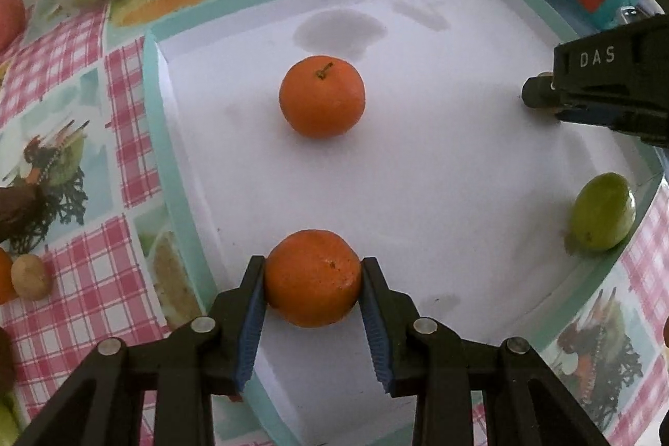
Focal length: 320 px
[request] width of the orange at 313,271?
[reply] Maybe 3 cm.
